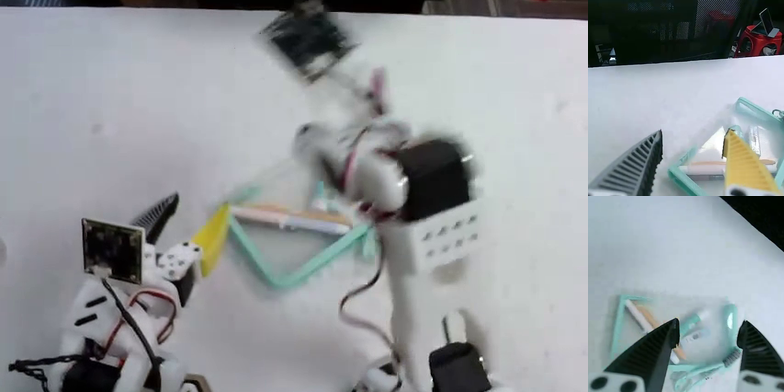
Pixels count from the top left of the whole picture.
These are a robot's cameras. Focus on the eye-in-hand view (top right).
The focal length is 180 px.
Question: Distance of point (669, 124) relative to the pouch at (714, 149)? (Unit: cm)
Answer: Just about 9.0 centimeters.

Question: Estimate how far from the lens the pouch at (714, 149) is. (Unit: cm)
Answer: Its depth is about 29.9 centimeters.

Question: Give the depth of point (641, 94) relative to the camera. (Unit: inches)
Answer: It's roughly 15.4 inches from the lens.

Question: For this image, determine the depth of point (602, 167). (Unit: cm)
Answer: Close to 26.7 centimeters.

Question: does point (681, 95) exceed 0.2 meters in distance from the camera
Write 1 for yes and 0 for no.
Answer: 1

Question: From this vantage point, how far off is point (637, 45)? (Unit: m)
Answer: Depth: 0.638 meters.

